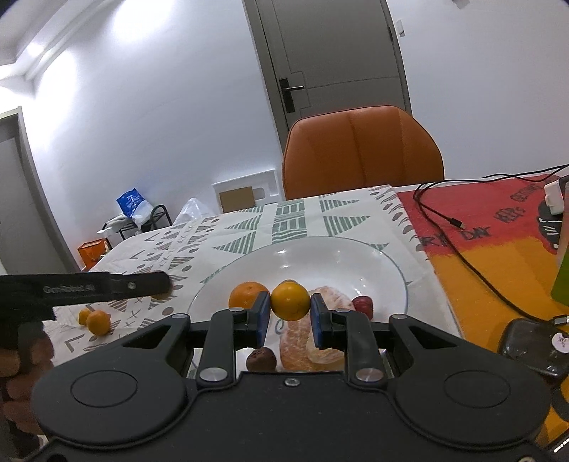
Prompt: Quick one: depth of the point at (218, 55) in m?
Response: I'd estimate 1.4 m.

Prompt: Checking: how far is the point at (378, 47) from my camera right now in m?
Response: The camera is 1.3 m from the point at (378, 47).

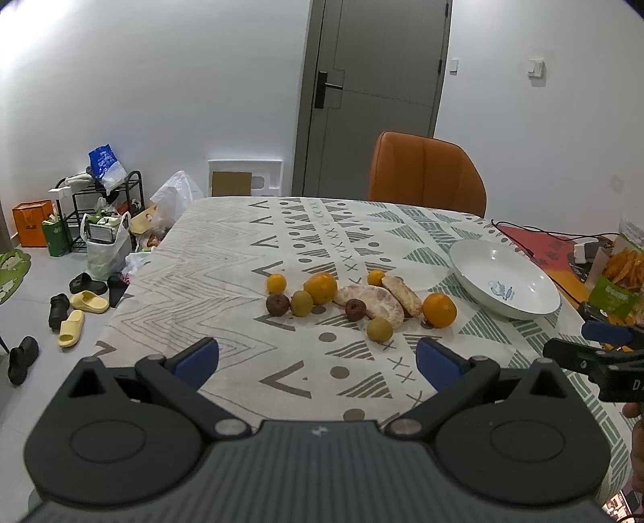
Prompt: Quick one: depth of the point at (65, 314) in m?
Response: I'd estimate 1.1 m.

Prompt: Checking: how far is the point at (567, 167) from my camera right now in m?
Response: The camera is 0.8 m from the point at (567, 167).

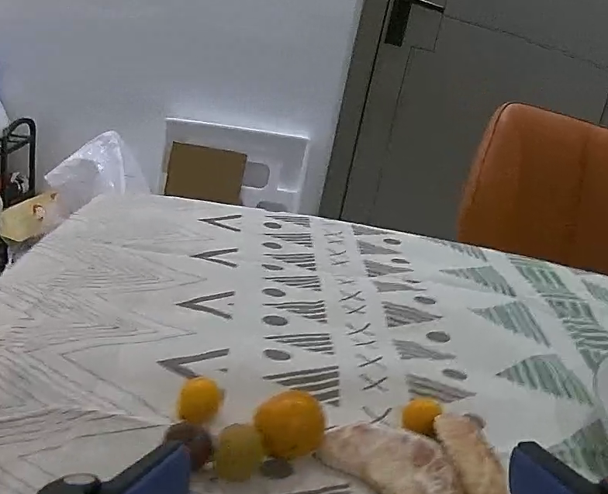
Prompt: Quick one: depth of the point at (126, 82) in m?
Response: I'd estimate 1.7 m.

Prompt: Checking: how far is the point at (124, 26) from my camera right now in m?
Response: The camera is 1.7 m from the point at (124, 26).

